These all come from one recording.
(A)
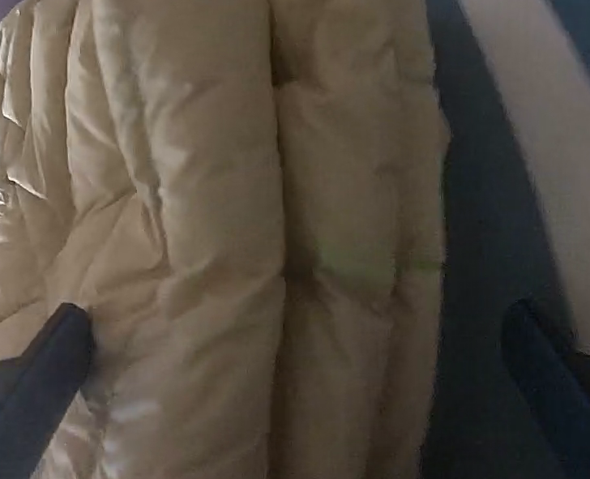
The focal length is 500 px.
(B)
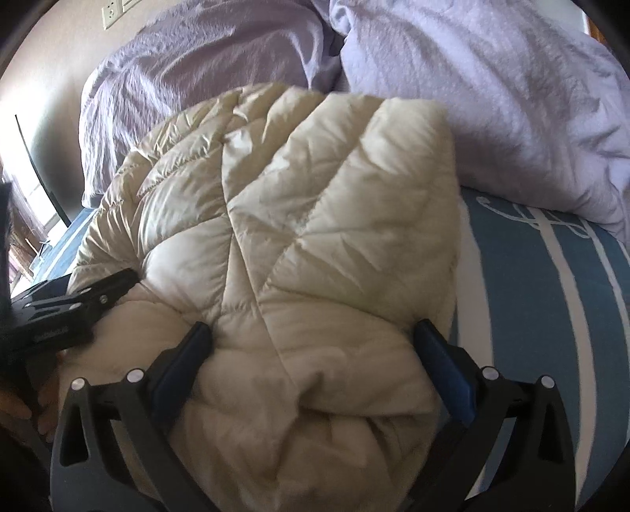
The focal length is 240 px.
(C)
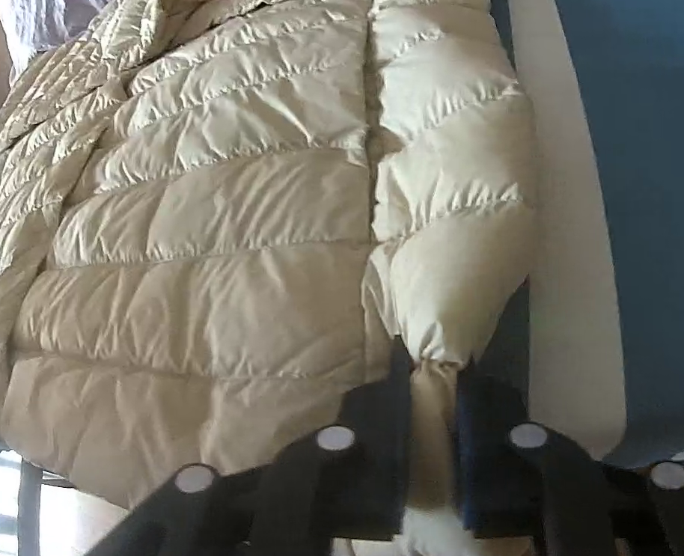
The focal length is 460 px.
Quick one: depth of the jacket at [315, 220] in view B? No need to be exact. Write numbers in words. Ten centimetres
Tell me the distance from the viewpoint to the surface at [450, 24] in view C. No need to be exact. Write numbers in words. Eighteen centimetres
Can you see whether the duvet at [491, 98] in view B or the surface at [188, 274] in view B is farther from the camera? The duvet at [491, 98] in view B
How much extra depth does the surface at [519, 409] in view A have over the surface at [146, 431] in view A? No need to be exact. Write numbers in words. Three centimetres
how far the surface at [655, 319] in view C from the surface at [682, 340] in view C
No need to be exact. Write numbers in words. One centimetre
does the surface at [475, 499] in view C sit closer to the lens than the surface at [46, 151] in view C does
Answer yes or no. Yes
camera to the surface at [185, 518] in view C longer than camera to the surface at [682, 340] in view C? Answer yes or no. No
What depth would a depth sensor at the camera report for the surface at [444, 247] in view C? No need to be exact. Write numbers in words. Twelve centimetres
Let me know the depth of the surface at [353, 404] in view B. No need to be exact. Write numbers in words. Seven centimetres
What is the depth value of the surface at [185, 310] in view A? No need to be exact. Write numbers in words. Nine centimetres
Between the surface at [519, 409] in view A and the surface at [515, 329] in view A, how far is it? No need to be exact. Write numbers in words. Three centimetres
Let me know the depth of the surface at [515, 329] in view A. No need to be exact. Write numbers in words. Ten centimetres
